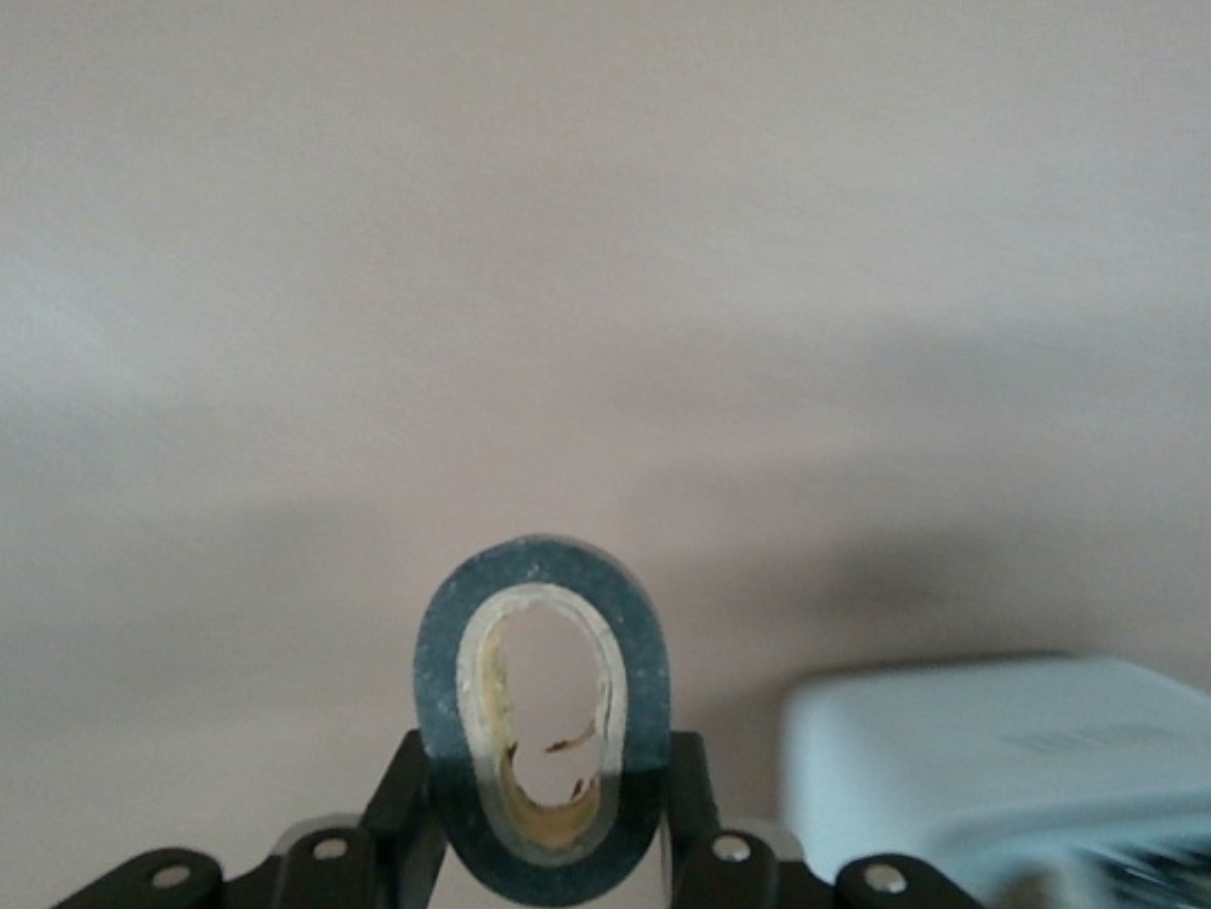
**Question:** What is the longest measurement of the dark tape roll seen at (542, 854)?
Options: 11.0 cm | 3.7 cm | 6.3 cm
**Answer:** 6.3 cm

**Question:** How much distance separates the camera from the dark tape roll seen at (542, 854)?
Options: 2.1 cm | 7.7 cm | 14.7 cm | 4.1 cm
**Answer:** 14.7 cm

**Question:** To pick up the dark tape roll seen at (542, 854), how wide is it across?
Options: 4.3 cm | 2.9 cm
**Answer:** 4.3 cm

